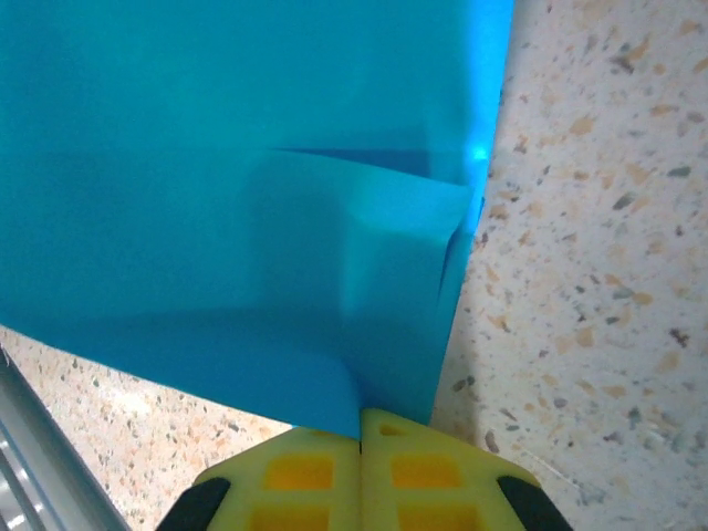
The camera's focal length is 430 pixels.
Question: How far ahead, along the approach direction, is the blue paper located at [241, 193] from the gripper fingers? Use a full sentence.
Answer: To be level with the blue paper located at [241, 193], the gripper must still advance 1.4 inches.

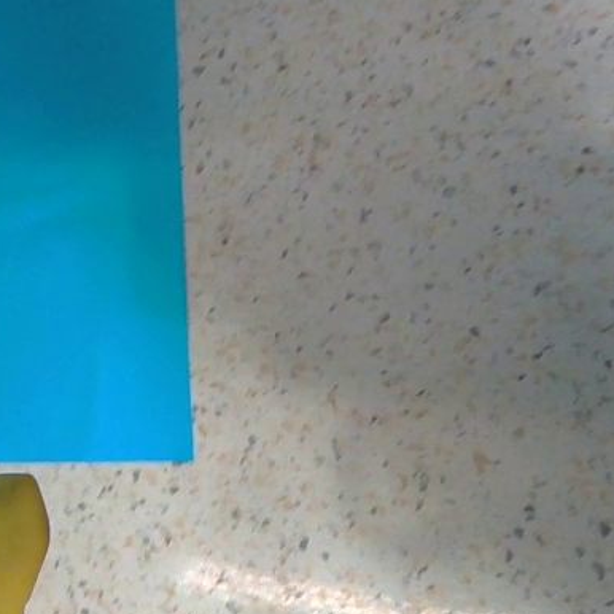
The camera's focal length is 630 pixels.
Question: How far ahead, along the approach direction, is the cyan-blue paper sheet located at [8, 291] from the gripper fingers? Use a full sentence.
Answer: To be level with the cyan-blue paper sheet located at [8, 291], the gripper must still advance 5.4 inches.

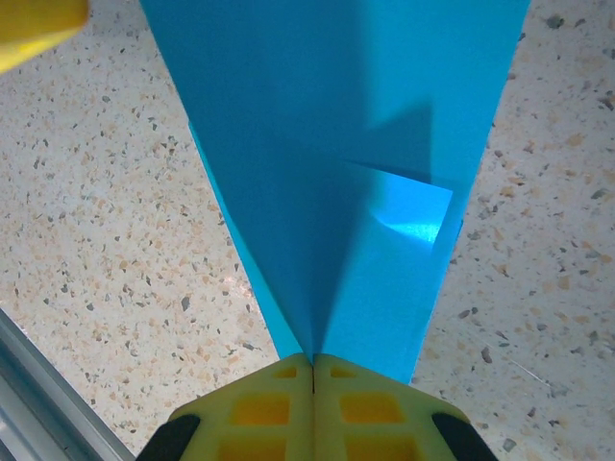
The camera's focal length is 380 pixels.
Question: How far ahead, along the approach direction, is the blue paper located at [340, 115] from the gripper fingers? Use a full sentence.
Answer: To be level with the blue paper located at [340, 115], the gripper must still advance 1.9 inches.

